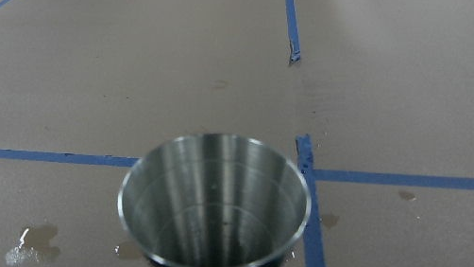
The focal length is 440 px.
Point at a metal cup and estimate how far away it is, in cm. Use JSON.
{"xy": [213, 206], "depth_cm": 14.0}
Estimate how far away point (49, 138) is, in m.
0.34
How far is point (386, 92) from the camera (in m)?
0.36
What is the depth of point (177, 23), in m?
0.52
